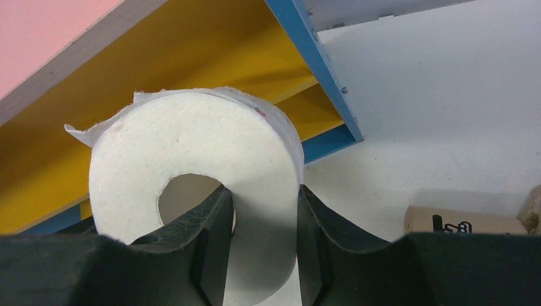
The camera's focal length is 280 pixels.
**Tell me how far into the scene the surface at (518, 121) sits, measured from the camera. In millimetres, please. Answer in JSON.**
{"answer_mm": 374}

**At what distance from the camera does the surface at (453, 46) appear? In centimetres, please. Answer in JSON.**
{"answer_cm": 42.2}

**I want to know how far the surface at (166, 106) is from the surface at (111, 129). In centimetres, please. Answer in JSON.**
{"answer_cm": 2.9}

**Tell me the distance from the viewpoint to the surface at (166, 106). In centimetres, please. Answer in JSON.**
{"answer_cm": 12.0}

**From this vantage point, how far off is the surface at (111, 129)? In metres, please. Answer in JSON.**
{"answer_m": 0.125}

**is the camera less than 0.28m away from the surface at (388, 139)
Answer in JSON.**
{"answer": false}

